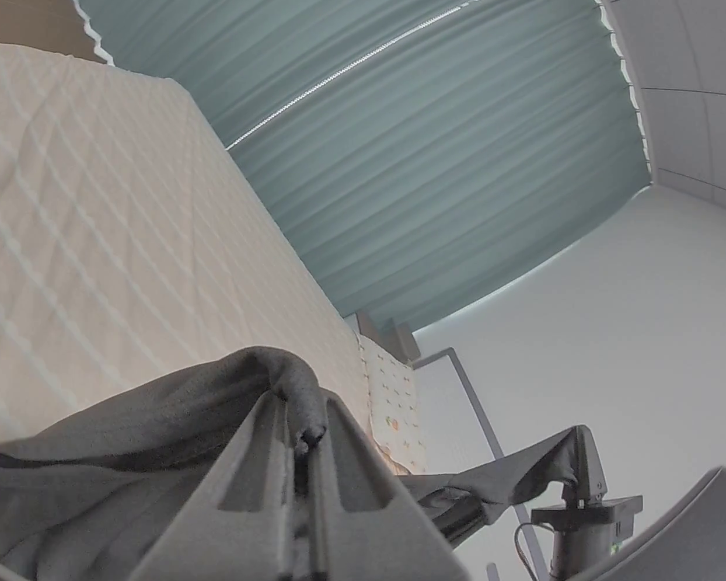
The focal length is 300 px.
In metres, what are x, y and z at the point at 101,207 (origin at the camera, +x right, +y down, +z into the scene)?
(-0.471, -0.137, 0.407)

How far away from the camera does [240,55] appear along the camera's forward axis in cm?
119.0

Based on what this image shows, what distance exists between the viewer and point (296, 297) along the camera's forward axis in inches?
46.27

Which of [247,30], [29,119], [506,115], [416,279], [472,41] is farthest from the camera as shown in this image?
[416,279]

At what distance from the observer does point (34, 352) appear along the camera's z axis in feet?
0.763

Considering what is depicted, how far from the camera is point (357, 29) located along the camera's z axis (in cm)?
120.7

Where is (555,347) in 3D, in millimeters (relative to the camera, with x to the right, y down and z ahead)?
(1030, 327, 1544)

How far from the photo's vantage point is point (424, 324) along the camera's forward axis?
2.206 meters

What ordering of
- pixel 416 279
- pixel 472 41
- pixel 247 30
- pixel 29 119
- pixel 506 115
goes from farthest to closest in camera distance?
pixel 416 279, pixel 506 115, pixel 472 41, pixel 247 30, pixel 29 119

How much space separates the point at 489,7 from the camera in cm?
119.9

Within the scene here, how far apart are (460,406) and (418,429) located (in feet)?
0.831

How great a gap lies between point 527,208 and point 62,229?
2.192 meters

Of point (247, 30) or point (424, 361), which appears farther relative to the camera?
point (424, 361)

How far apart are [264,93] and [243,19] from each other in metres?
0.434

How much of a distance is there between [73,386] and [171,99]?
105.7 centimetres

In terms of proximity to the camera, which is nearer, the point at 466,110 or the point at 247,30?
the point at 247,30

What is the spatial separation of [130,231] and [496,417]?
1636 mm

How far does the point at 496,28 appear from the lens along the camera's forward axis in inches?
49.77

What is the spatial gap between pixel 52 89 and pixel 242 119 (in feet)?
3.864

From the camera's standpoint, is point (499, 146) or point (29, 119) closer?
point (29, 119)

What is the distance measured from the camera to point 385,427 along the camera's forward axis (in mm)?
1241

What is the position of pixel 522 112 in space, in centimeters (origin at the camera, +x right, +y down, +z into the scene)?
(98.1, -97.9, 152.2)

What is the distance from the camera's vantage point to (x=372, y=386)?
1.425 meters
